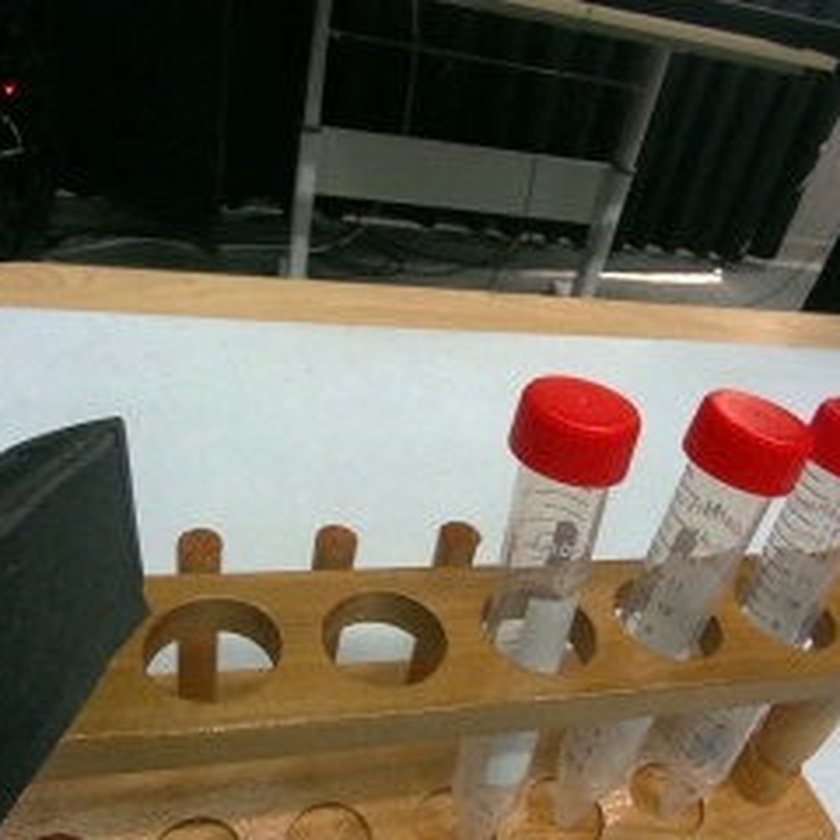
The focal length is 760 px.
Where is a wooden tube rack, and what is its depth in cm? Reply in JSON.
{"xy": [299, 747], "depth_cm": 12.5}
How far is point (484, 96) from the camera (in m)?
2.04
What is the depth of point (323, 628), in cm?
14.0
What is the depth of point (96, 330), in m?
0.36
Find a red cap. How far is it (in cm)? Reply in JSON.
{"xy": [575, 432], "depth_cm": 12.2}
